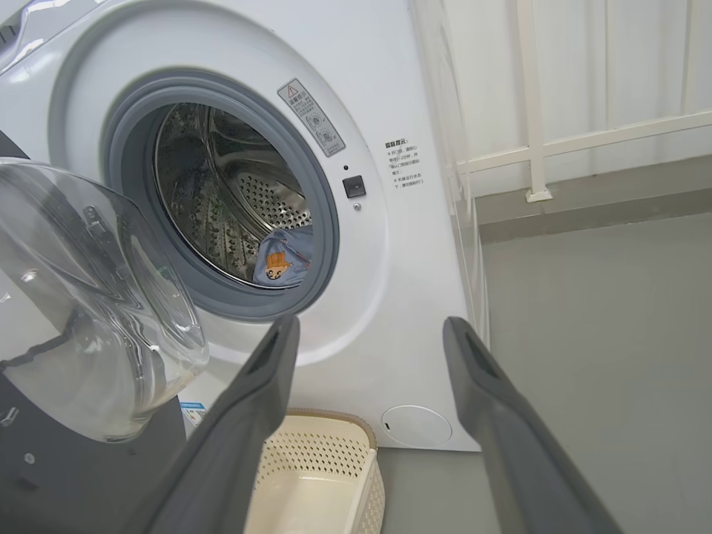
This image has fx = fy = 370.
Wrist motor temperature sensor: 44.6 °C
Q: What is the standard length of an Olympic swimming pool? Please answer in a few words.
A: 50 metres
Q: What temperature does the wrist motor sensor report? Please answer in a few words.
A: 44.6 °C
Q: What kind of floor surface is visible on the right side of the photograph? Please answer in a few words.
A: A smooth, plain grey floor
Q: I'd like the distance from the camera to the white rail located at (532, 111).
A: 94.2 cm.
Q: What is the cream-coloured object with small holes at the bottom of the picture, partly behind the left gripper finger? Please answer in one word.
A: Basket
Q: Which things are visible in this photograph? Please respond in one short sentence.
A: The photograph shows a washing machine with its door open, a blue cloth item in the drum, a cream basket, a white railing and two grey gripper fingers.
